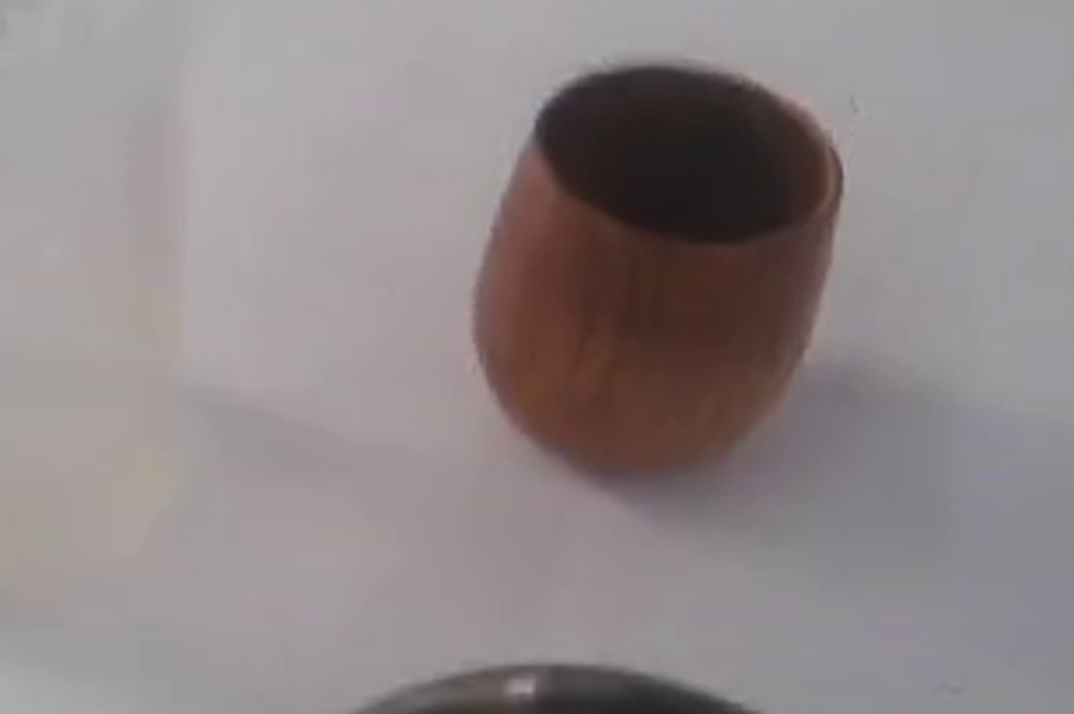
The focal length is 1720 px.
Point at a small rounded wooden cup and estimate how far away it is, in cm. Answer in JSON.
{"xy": [648, 288], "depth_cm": 36.7}
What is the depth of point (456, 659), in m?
0.383
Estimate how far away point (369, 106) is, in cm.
52.5
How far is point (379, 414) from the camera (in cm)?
43.3
